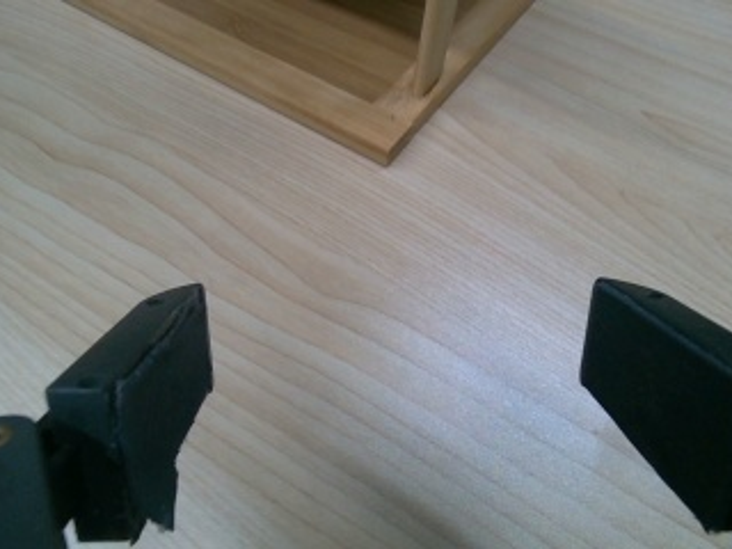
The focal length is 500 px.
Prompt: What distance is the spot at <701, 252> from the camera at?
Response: 19.8 cm from the camera.

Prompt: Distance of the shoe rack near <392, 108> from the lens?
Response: Roughly 22.2 cm.

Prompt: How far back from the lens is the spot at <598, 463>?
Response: The depth is 15.6 cm.

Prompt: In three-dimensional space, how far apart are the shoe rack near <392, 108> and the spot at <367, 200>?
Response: roughly 4.9 cm

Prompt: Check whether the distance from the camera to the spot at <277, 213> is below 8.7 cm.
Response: Nope.

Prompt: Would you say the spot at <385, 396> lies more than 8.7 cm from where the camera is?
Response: Yep.

